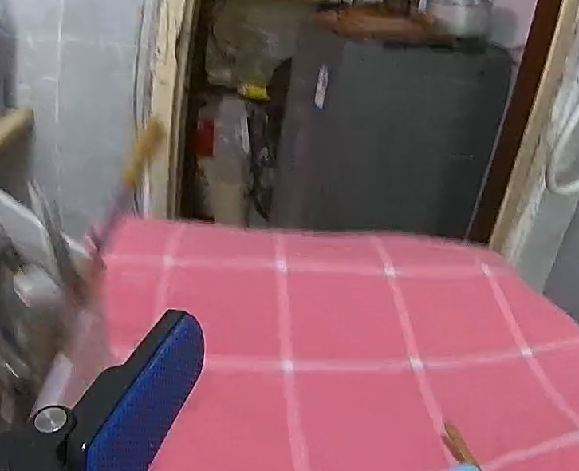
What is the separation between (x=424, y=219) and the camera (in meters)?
1.36

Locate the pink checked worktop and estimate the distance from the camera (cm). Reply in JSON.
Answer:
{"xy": [336, 338], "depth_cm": 39.4}

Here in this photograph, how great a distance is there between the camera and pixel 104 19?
670 mm

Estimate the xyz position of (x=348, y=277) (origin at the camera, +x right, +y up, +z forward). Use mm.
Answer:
(54, -38, 448)

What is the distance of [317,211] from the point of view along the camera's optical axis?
4.268 ft

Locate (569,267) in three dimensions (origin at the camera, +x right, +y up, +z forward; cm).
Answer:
(59.0, -8.1, 92.8)

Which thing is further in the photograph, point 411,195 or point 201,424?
point 411,195

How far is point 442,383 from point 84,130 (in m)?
0.67

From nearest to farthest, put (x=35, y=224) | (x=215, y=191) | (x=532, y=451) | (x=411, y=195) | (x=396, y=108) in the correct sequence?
(x=35, y=224), (x=532, y=451), (x=396, y=108), (x=411, y=195), (x=215, y=191)

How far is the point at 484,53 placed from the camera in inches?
45.08

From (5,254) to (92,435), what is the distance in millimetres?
184

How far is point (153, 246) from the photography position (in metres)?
0.46

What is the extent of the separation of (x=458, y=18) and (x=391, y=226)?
0.61m

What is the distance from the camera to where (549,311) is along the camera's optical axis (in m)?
0.43

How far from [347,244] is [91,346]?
0.34 meters

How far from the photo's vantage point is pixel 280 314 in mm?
406

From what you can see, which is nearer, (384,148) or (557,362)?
(557,362)

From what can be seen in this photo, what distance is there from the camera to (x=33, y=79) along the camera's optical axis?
2.296 feet
